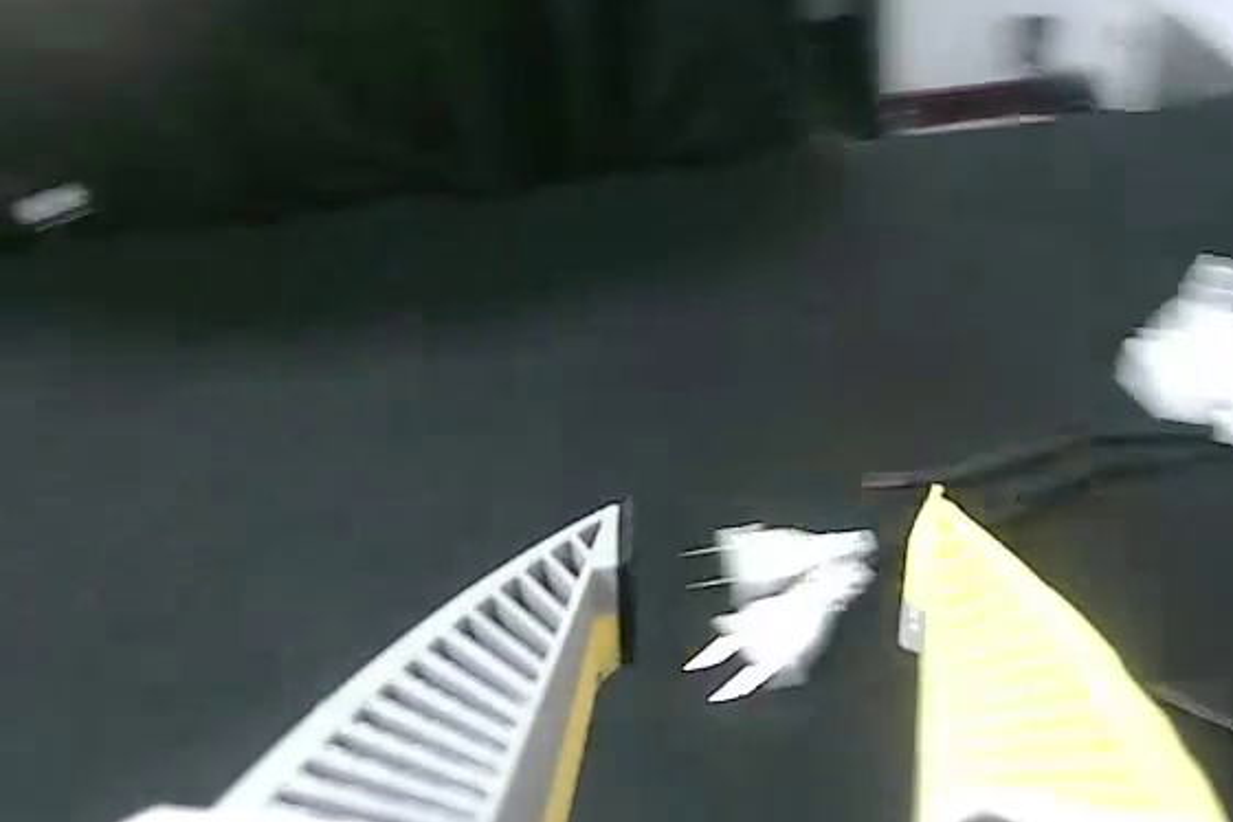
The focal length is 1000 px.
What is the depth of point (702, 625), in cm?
30.1
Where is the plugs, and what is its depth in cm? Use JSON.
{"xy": [781, 596], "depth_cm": 29.4}
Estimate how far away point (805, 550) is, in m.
0.308
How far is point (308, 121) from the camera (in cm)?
45.7
